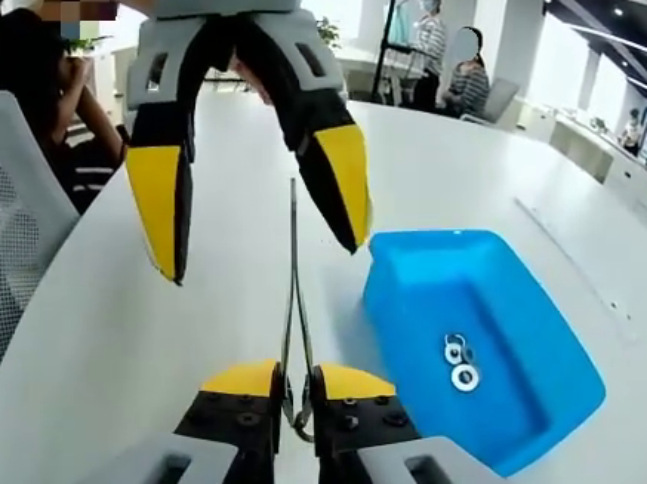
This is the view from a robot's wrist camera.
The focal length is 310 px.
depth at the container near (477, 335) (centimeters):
21.1
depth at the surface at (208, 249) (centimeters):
24.5
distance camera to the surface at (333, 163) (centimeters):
11.4
